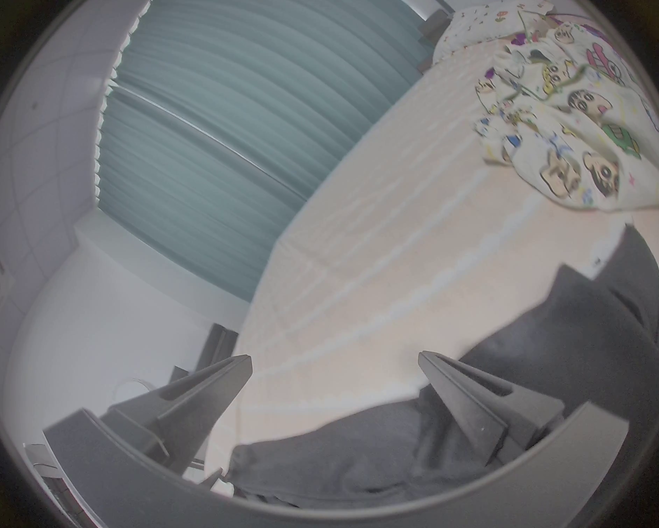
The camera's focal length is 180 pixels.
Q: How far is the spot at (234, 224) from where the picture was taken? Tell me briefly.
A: Looks like 5.4 ft.
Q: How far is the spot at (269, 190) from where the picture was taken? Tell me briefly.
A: Looks like 4.7 ft.
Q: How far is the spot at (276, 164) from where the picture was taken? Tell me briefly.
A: Looks like 4.2 ft.
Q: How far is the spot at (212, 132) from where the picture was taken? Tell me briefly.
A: Looks like 3.5 ft.
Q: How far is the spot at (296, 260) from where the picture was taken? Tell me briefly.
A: Looks like 2.0 ft.
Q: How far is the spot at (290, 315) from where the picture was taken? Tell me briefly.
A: Looks like 1.3 ft.
